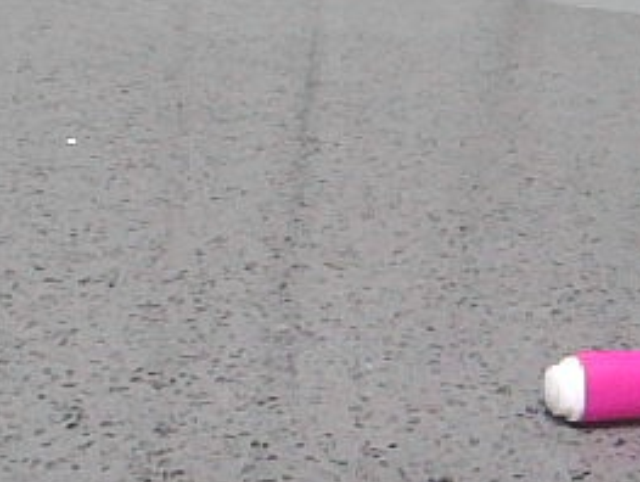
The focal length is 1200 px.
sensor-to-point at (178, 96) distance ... 18 inches.
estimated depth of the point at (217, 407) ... 11 inches.
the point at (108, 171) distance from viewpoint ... 15 inches.
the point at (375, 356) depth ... 12 inches.
